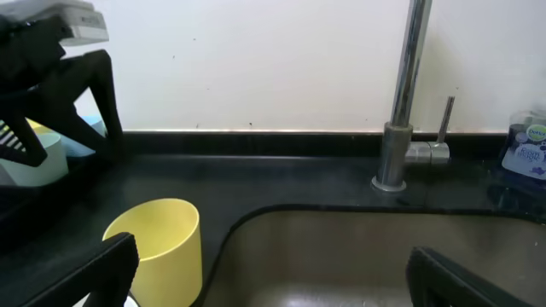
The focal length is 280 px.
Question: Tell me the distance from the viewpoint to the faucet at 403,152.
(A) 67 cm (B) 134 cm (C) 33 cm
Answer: C

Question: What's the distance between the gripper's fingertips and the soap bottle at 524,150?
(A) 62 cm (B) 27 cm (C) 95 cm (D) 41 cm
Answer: D

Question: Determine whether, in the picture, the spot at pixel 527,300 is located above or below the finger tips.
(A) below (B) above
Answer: A

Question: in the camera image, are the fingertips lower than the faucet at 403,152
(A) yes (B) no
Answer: A

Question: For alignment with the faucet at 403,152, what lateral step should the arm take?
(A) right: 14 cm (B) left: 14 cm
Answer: A

